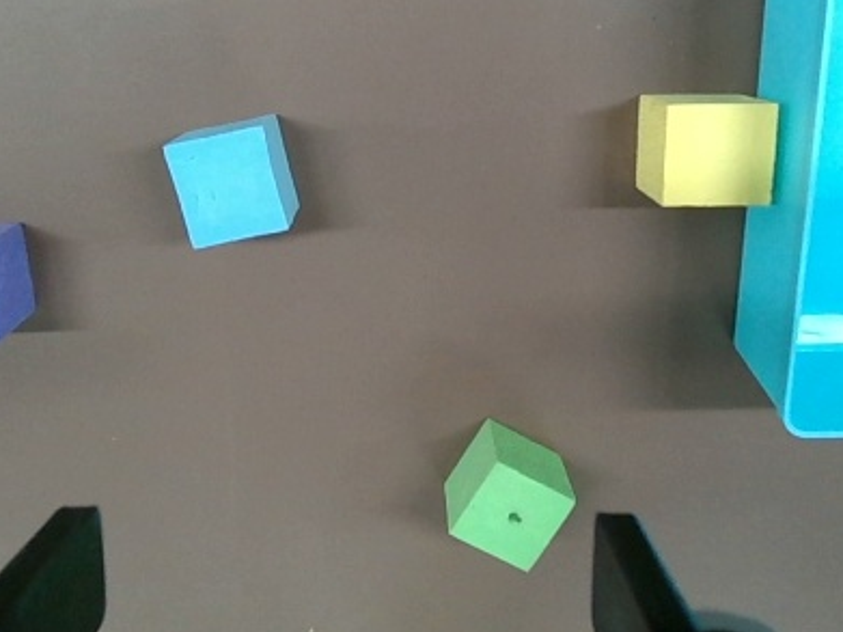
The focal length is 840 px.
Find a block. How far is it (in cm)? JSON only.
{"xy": [507, 492], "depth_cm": 53.1}
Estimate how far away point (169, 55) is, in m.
0.519
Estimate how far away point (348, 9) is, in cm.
51.4
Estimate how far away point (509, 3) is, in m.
0.514
